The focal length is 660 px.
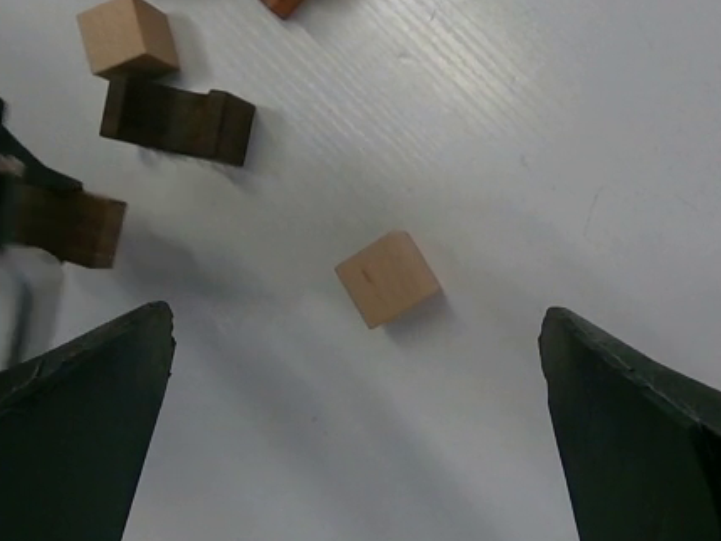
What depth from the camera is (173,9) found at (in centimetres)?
31.7

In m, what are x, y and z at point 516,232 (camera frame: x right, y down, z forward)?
(0.067, -0.016, 0.280)

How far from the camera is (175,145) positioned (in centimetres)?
30.5

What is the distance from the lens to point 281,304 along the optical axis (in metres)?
0.31

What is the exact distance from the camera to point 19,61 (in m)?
0.34

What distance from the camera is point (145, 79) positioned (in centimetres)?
29.9

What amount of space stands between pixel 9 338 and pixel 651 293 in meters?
0.23

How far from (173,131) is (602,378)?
0.25 m

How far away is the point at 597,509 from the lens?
110 millimetres

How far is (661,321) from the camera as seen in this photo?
10.50 inches

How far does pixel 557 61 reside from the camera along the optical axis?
27.3cm

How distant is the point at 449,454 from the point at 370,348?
2.26 inches

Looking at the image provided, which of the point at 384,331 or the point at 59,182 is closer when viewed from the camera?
the point at 59,182

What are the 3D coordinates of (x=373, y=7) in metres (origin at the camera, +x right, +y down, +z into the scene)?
(0.006, -0.118, 0.292)

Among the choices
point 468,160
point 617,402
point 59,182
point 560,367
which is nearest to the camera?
point 617,402

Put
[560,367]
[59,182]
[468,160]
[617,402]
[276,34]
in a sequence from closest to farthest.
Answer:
[617,402], [560,367], [59,182], [468,160], [276,34]

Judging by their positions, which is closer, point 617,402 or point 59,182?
point 617,402

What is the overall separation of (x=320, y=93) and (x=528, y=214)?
0.11 metres

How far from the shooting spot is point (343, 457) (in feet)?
1.00

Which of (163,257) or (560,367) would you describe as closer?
(560,367)

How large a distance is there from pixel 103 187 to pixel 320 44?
13.0 centimetres

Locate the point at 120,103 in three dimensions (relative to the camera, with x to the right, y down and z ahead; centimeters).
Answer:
(-10.7, -7.5, 29.5)

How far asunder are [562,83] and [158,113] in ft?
0.59
